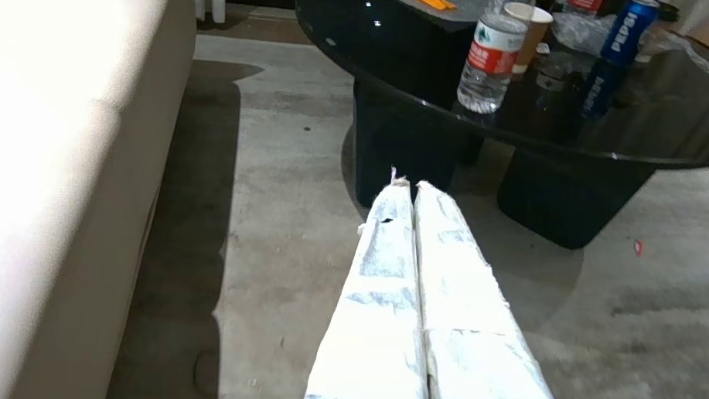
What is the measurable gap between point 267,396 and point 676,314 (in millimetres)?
898

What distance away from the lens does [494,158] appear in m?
1.433

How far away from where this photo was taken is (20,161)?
1.663 ft

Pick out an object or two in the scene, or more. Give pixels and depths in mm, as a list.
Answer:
- round black counter (680, 125): 800 mm

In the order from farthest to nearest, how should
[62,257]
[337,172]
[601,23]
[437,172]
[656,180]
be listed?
[656,180]
[337,172]
[437,172]
[601,23]
[62,257]

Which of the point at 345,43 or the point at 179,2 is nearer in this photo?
the point at 345,43

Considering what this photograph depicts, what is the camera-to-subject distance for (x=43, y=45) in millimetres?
701

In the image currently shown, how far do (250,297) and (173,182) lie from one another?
38.1cm

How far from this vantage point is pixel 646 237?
1.276 metres

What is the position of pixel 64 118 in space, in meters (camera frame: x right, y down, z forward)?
(-0.330, -0.091, 0.581)

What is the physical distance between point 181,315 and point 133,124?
368 mm

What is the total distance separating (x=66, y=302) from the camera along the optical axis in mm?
445

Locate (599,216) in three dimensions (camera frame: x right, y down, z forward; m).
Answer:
(0.538, 0.039, 1.089)

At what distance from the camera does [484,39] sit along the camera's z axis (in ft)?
2.182

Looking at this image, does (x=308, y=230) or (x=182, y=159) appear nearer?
(x=308, y=230)

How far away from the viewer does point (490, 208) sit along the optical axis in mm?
1264

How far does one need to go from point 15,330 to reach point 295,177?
0.898m

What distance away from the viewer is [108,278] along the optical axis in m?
0.594
